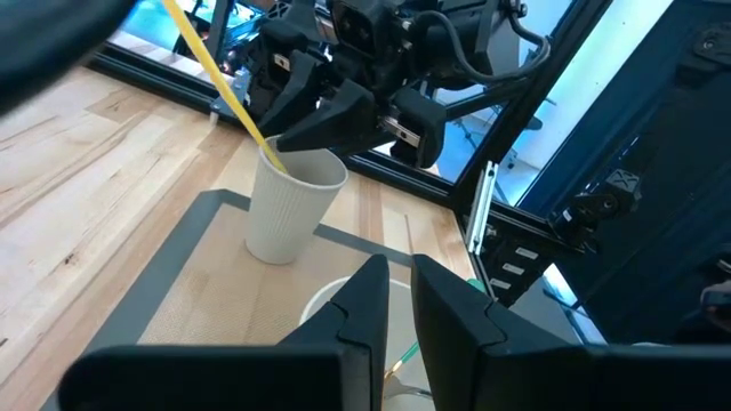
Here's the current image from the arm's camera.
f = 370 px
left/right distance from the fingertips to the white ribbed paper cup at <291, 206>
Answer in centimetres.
8.0cm to the left
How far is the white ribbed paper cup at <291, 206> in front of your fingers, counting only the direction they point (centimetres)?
21.9cm
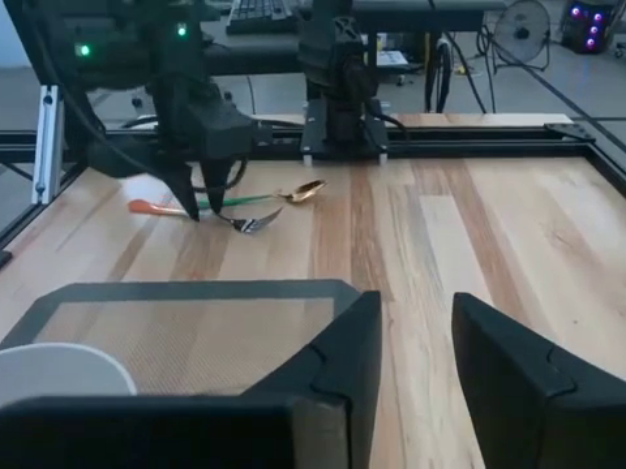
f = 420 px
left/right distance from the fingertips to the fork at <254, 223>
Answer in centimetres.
15.2cm to the left
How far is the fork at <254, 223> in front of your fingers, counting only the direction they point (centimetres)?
36.1cm
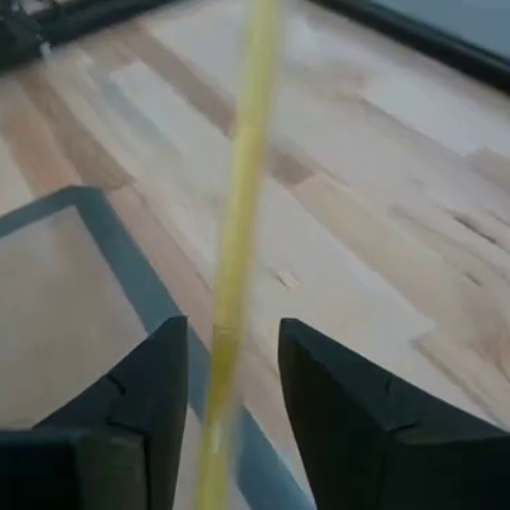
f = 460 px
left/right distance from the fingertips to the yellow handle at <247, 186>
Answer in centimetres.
3.3cm to the right
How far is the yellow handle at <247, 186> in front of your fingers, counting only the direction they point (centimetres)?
26.9cm
